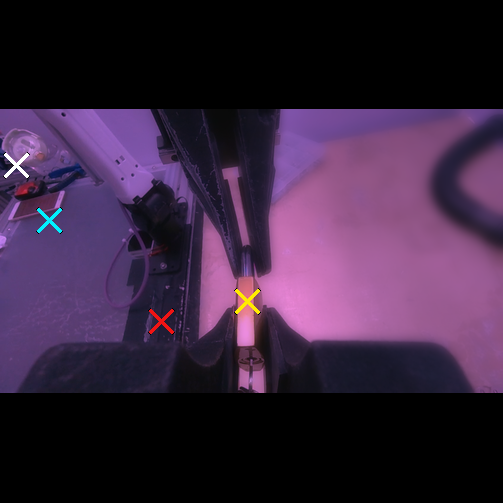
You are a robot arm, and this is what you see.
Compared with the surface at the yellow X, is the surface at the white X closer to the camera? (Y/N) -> N
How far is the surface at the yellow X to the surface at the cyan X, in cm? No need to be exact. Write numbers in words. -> eighty-four centimetres
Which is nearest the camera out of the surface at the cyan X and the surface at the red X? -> the surface at the red X
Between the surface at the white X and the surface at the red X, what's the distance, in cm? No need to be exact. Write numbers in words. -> one hundred one centimetres
